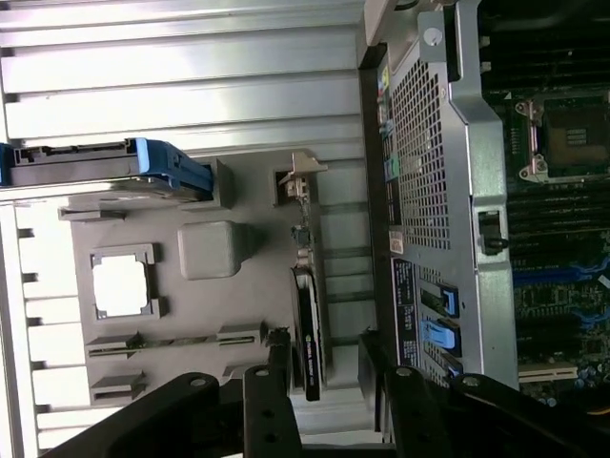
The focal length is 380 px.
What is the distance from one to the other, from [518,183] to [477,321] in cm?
19.8

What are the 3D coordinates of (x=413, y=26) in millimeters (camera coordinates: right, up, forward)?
(73, 140, 251)

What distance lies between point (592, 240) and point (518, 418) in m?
0.31

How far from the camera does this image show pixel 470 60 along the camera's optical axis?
18.1 cm

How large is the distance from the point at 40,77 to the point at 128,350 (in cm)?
25.5

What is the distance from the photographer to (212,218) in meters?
0.33

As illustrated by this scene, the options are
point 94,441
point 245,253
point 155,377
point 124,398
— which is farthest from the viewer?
point 155,377

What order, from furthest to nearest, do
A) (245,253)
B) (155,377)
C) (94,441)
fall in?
(155,377)
(245,253)
(94,441)

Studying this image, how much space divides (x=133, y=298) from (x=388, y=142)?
247mm

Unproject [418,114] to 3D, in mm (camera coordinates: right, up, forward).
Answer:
(69, 72, 226)

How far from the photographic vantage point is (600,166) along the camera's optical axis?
0.32 meters

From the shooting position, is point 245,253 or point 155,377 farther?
point 155,377

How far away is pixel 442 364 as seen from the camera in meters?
0.23

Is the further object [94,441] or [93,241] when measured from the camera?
[93,241]

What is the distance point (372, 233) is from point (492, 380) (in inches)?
8.76

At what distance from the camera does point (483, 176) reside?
167 mm

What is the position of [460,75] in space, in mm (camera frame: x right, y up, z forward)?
(76, 77, 182)

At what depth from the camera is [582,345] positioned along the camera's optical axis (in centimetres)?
32.3

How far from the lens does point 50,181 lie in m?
0.18

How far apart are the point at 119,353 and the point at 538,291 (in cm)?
35.9

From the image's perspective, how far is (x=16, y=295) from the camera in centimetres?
33.7

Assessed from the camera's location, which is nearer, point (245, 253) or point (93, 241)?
point (245, 253)

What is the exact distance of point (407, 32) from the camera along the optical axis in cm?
25.4
